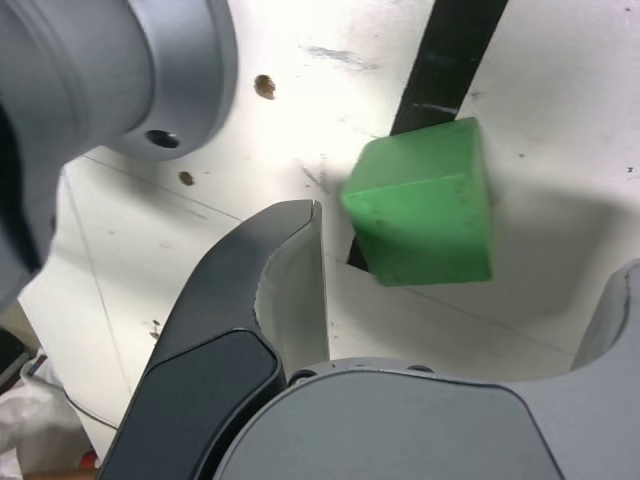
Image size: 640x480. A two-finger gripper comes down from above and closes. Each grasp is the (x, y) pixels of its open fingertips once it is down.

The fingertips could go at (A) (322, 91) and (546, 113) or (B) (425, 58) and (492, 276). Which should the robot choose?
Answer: B

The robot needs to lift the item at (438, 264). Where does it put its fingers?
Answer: [[325, 184], [548, 153]]

